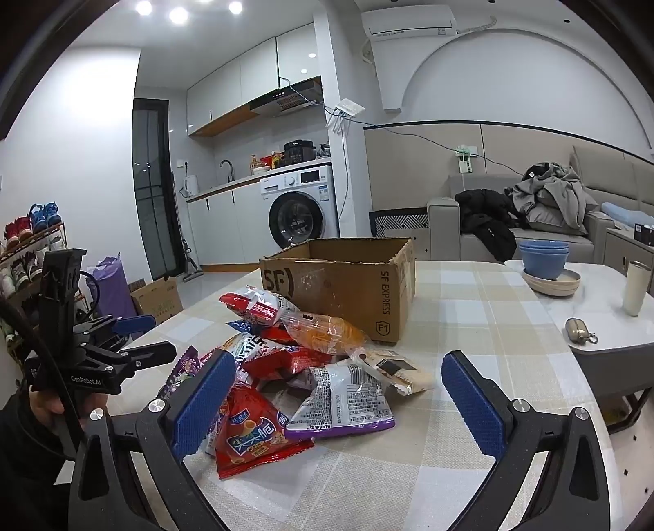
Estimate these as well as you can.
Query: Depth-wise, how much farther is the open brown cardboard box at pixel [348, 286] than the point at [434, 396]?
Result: About 3.3 inches.
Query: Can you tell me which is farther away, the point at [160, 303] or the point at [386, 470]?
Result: The point at [160, 303].
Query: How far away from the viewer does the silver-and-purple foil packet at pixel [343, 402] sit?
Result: About 7.2 inches.
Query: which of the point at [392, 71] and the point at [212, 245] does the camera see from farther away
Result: The point at [212, 245].
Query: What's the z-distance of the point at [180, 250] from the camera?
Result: About 101.8 inches.
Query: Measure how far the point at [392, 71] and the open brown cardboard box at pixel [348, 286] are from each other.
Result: About 95.4 inches.
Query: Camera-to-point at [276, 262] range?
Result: About 13.1 inches.
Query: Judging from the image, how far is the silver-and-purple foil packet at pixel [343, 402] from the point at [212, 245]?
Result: About 114.3 inches.
